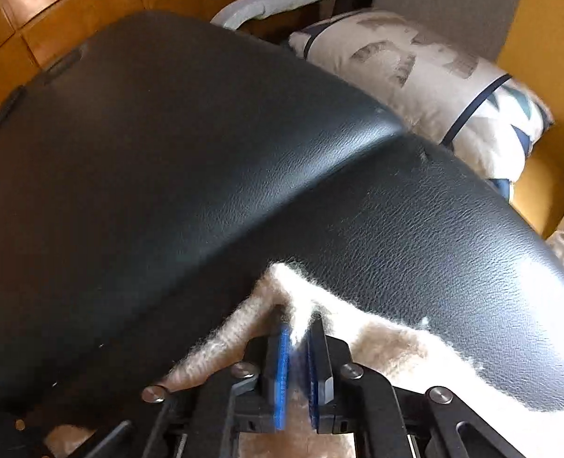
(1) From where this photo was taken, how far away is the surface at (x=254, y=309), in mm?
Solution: Around 141 millimetres.
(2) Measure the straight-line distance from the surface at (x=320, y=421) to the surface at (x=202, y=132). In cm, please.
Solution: About 21.1 centimetres apart.
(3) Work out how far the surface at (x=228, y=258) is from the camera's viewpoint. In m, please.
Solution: It's 0.164 metres away.
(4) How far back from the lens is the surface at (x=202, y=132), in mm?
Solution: 215 millimetres from the camera.
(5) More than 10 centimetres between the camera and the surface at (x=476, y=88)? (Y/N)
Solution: Y
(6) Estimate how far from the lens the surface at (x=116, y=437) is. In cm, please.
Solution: Depth: 4.5 centimetres.
